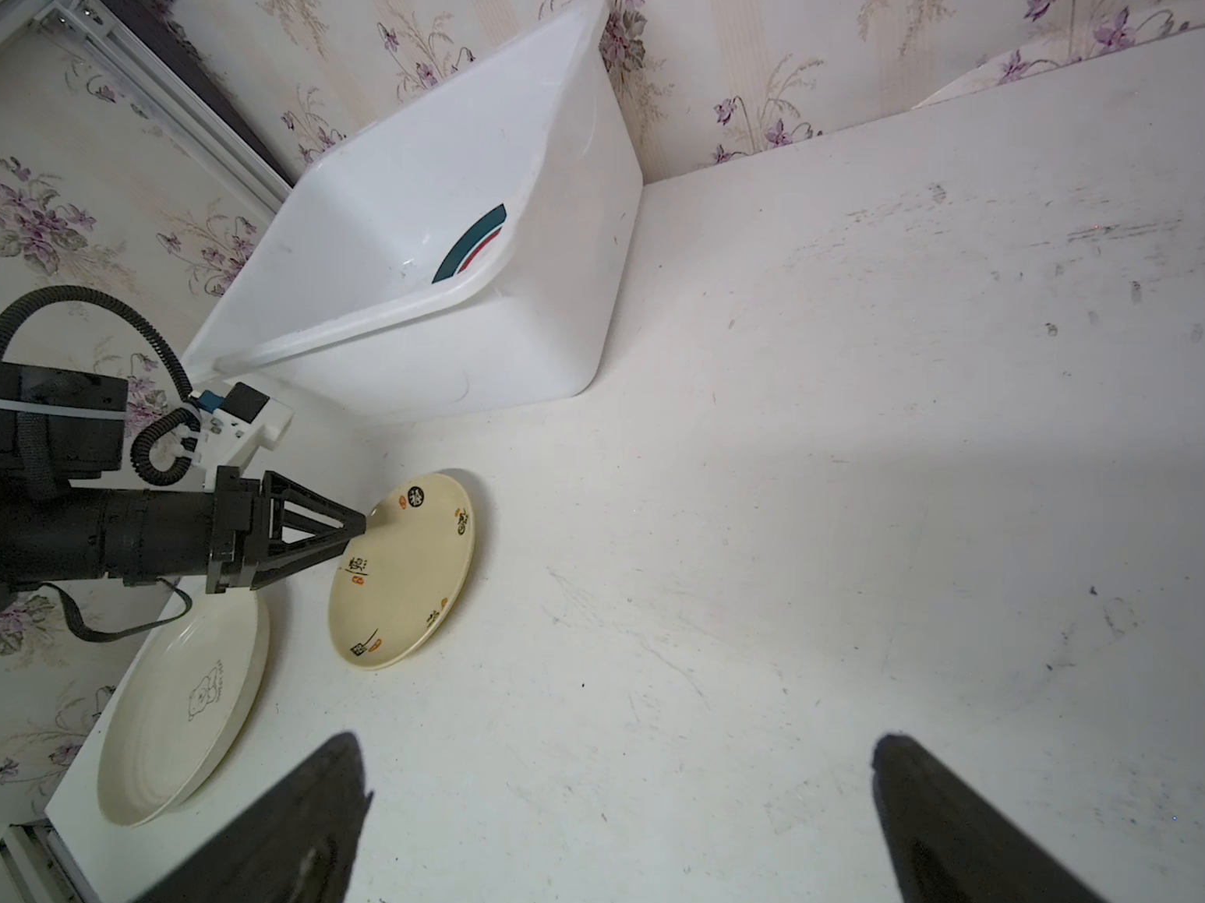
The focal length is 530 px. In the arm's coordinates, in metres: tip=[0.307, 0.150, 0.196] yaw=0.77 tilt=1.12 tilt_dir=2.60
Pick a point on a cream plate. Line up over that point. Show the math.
Cream plate: pixel (404, 568)
Spot straight below the gripper: (809, 810)
Gap right in the image ≈ -0.291 m
Gap up in the image ≈ 0.161 m
Image right, in the arm's axes = (cos(yaw), sin(yaw)) = (cos(0.77), sin(0.77)) = (0.718, 0.696)
Image up, in the arm's axes = (-sin(yaw), cos(yaw)) = (-0.696, 0.718)
Move = gap right × image right + gap up × image up = -0.291 × (0.718, 0.696) + 0.161 × (-0.696, 0.718) = (-0.321, -0.087) m
New position = tip + move = (0.307, 0.150) + (-0.321, -0.087) = (-0.014, 0.063) m
Length of the move = √((-0.321)² + (-0.087)²) = 0.333 m
Lined up before moving (within 0.02 m)? 0.333 ≥ 0.02, so no
